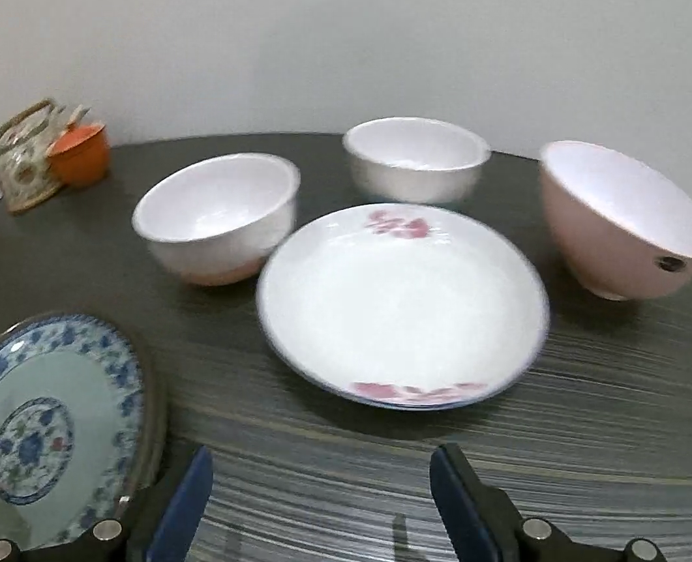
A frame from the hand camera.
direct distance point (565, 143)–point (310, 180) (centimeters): 23.0
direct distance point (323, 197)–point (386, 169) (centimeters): 9.5
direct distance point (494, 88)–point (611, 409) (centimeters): 33.9
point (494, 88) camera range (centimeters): 38.4
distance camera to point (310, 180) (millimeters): 377
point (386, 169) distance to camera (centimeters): 27.3
